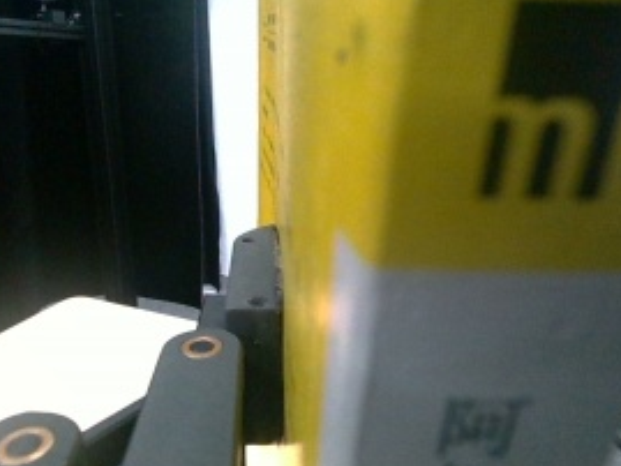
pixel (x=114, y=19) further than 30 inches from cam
Yes.

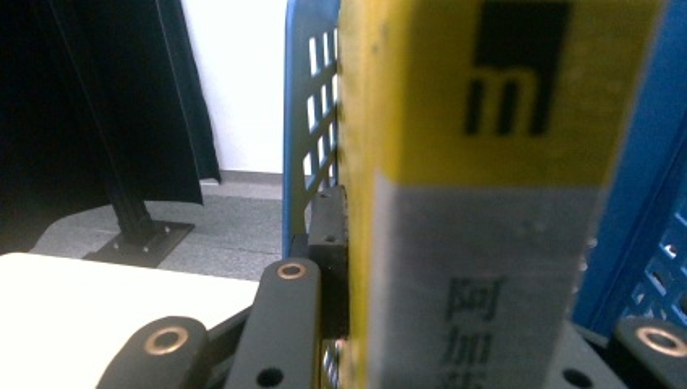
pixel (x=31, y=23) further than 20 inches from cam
Yes.

